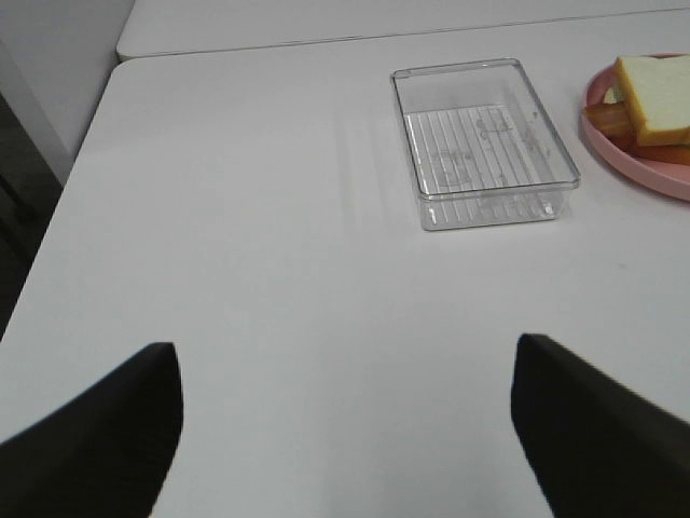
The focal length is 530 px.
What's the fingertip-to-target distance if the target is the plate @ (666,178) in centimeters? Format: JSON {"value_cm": 44.8}
